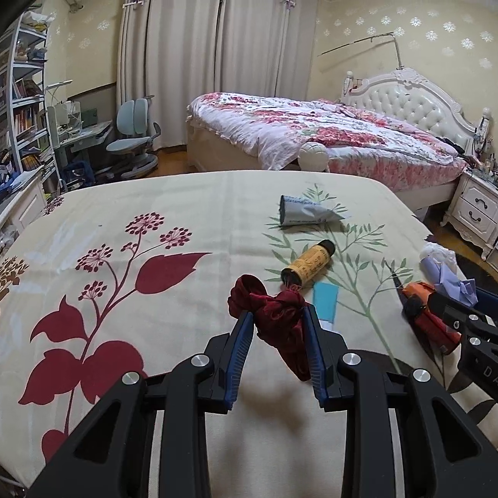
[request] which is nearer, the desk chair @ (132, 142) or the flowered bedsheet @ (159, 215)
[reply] flowered bedsheet
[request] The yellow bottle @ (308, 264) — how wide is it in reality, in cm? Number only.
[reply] 2.2
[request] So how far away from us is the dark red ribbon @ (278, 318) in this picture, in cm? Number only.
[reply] 11.1
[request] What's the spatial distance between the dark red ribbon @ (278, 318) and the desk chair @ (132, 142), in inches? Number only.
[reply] 94.1
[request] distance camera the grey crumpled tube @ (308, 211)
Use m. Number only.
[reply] 0.287
